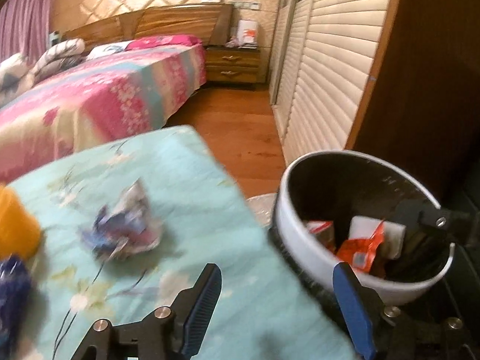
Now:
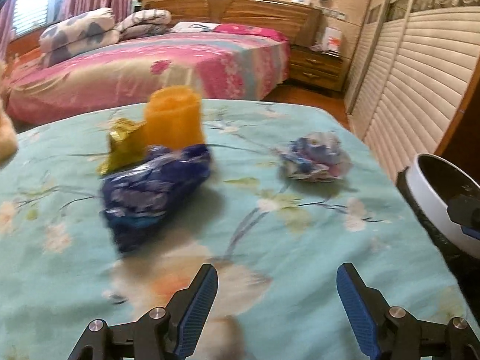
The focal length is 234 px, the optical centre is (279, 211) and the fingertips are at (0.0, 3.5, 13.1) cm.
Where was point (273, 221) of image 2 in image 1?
[81, 324]
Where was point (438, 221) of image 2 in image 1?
[309, 263]
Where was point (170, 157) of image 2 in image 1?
out of view
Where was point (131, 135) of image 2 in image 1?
out of view
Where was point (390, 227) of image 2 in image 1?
[229, 302]
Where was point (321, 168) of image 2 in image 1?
[120, 245]
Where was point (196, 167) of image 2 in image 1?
[9, 285]
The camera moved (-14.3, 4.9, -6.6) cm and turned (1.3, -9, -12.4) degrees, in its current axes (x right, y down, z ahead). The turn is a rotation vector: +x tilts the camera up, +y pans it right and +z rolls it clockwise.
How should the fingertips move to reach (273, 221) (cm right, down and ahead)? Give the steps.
Match in image 1: (81, 324)
Lens distortion: too large to triangulate
Depth by eye ≈ 20.3 cm
Right of the camera = (x − centre x) × depth ÷ focal length = (273 − 279) × 20.3 ÷ 234 = -0.5 cm
Down from the camera = (y − centre y) × depth ÷ focal length = (221 − 211) × 20.3 ÷ 234 = 0.9 cm
Offset = (right, down, depth) − fingertips = (-0.5, 0.9, 20.3) − (0.0, 3.5, 13.1) = (-0.5, -2.6, 7.2) cm
Would the fingertips close on that exact spot? no
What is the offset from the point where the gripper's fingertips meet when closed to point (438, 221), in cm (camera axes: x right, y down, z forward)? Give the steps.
Match in image 1: (309, 263)
Lens distortion: too large to triangulate
Depth by eye ≈ 22.7 cm
Right of the camera ≈ 18.5 cm
Down from the camera ≈ 1.3 cm
Offset = (right, down, depth) − fingertips = (18.5, 1.3, 22.7) − (0.0, 3.5, 13.1) = (18.5, -2.2, 9.6) cm
Would the fingertips close on that exact spot? no
